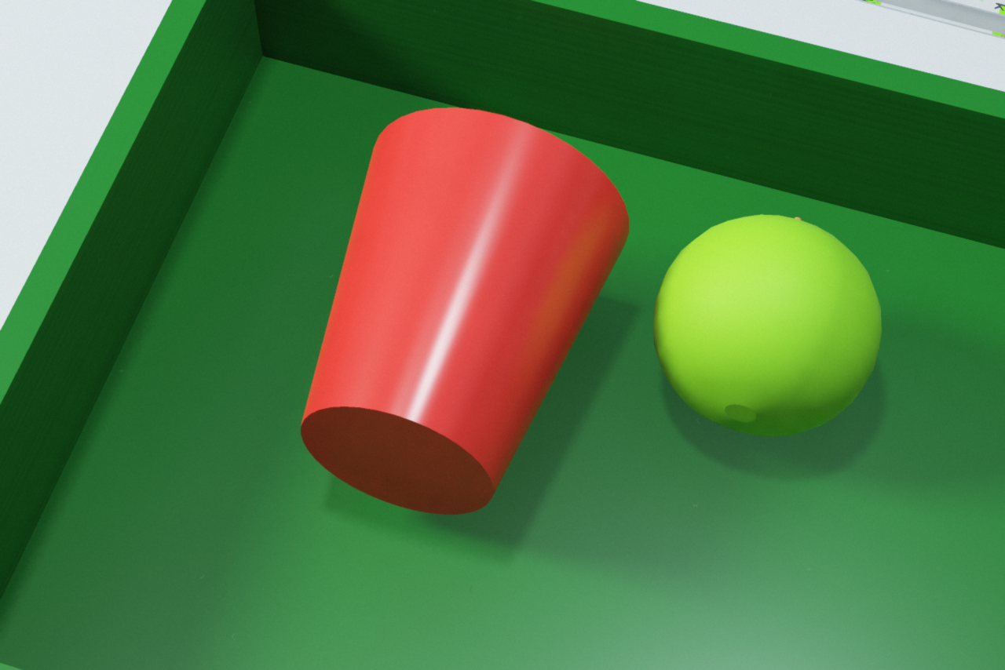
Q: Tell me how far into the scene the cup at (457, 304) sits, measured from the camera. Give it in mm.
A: 624 millimeters
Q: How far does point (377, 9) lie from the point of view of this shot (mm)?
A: 730 millimeters
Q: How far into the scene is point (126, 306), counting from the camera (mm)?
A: 703 millimeters
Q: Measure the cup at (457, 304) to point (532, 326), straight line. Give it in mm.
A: 27 millimeters
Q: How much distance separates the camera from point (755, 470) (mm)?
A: 687 millimeters
